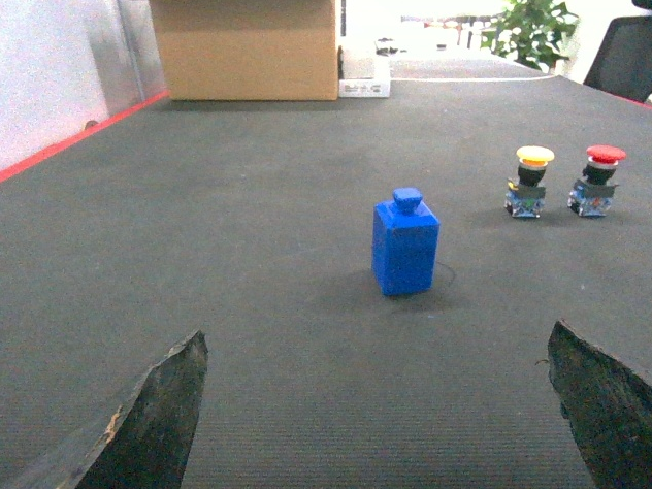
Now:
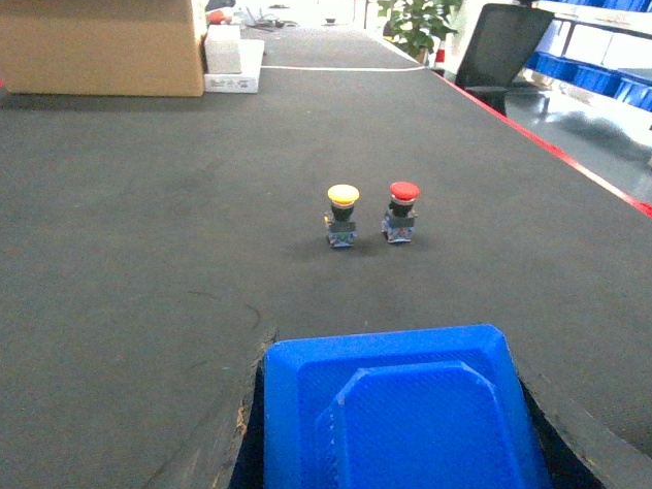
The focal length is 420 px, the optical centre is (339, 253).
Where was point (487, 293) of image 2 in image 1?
out of view
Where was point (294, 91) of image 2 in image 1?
[426, 95]
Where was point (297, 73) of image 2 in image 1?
[424, 83]
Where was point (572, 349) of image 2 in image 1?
out of view
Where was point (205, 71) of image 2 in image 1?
[340, 77]
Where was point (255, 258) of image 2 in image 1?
hidden
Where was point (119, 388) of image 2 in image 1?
[319, 324]
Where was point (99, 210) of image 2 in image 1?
[264, 180]
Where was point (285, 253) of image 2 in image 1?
[463, 219]
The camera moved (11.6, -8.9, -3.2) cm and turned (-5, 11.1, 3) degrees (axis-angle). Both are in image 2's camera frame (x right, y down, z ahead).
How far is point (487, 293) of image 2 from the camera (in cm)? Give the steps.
Match in image 1: out of view, so can't triangulate
Depth ≈ 50.2 cm
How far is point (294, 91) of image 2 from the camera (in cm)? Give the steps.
Match in image 1: (426, 95)
Lens distortion: small
Corrected for the turn = (426, 95) rotated by (5, -11.1, -3) degrees = (336, 53)
Shift in x = 336 − 294 = 42 px
Pixels from centre = 336 − 339 = -3 px
Depth = (focal length × move right − pixels from centre × move ahead) / shift = (420 × 11.6 − (-3) × (-3.2)) / 42 = (4872 − 9.6) / 42 = 4862.4 / 42 = 115.8 cm
